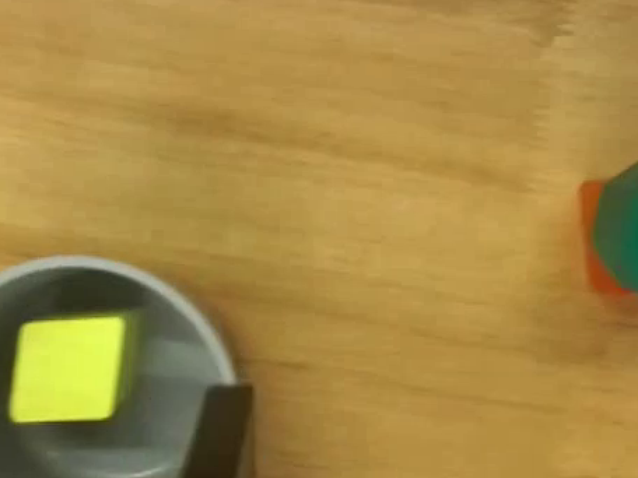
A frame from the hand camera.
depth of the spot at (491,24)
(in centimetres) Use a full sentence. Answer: In camera coordinates, the spot at (491,24) has a depth of 31.7 centimetres.
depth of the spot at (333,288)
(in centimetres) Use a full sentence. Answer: In camera coordinates, the spot at (333,288) has a depth of 32.1 centimetres.
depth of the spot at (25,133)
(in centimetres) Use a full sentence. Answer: In camera coordinates, the spot at (25,133) has a depth of 31.9 centimetres.
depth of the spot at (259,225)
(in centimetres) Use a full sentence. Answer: In camera coordinates, the spot at (259,225) has a depth of 32.0 centimetres.
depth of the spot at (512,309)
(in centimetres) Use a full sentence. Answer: In camera coordinates, the spot at (512,309) has a depth of 32.1 centimetres.
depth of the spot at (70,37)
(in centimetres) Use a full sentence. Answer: In camera coordinates, the spot at (70,37) has a depth of 31.7 centimetres.
